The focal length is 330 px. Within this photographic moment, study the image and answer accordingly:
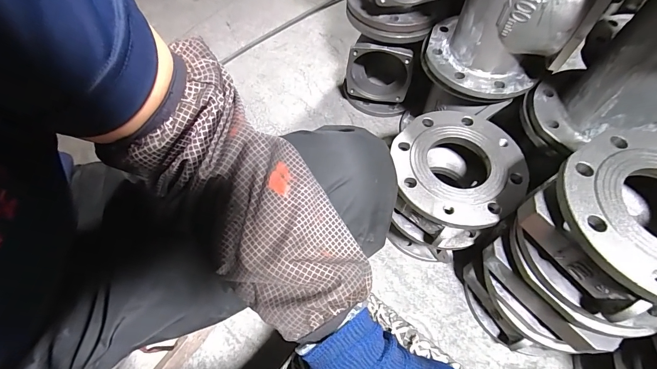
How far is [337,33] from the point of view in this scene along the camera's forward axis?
102.9 cm

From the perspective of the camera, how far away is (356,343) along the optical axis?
212 millimetres

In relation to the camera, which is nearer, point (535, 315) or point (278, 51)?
point (535, 315)

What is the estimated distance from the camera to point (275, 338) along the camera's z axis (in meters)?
0.623

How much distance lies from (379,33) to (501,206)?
40.9 centimetres

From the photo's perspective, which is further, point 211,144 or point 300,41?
point 300,41

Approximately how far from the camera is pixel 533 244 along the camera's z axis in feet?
1.379

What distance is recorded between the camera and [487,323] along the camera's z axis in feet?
1.979

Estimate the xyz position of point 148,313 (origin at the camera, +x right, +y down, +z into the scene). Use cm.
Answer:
(-18.3, 13.2, 33.5)

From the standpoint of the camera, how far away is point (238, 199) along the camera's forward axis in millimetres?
233

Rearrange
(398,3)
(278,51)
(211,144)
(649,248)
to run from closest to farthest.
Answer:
1. (211,144)
2. (649,248)
3. (398,3)
4. (278,51)

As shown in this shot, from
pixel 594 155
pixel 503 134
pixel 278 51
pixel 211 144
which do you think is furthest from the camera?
pixel 278 51

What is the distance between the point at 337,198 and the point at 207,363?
1.651ft

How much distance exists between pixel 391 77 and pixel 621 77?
558 mm

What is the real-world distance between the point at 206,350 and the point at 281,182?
510mm

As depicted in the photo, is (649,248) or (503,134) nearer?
(649,248)

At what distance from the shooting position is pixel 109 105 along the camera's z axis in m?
0.167

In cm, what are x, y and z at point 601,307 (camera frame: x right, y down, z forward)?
(30.8, 13.9, 37.2)

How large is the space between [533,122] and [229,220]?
1.690ft

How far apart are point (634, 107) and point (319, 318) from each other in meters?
0.496

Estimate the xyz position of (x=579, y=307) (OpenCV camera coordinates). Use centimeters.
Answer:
(30.3, 14.9, 39.8)

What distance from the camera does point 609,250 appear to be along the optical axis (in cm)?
33.0

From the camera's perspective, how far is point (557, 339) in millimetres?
489
